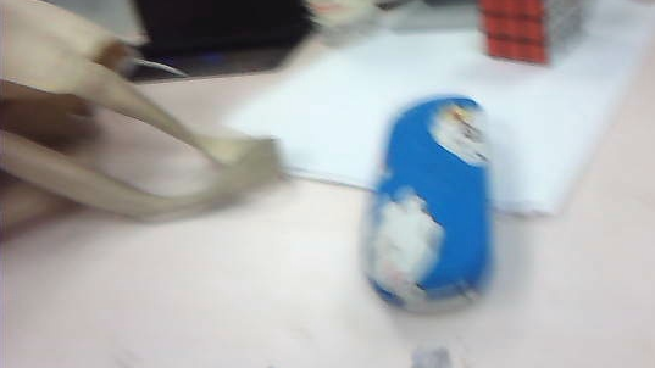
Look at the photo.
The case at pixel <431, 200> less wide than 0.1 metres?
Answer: Yes
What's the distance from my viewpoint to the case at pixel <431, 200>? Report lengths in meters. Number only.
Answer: 0.272
